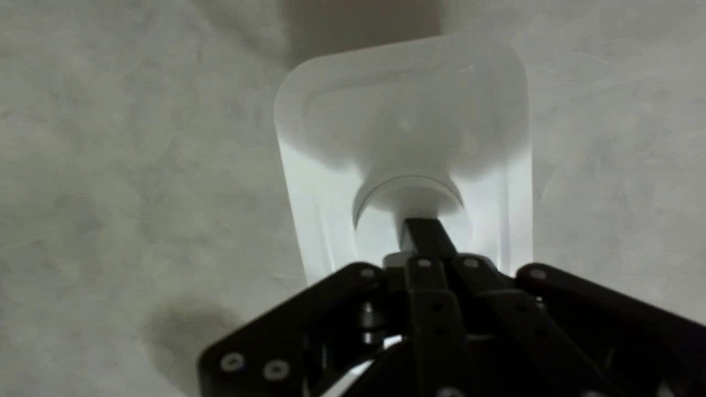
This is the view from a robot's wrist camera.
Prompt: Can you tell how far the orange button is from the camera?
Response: I don't see an orange button.

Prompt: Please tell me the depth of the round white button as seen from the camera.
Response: approx. 17.8 cm

